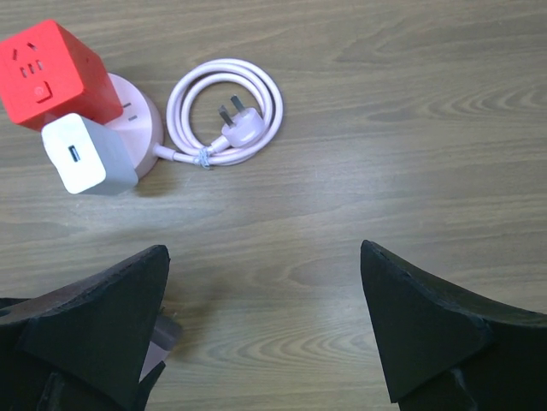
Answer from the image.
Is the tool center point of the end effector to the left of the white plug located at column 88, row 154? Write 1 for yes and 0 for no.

0

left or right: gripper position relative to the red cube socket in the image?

right

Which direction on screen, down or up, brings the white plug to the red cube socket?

up

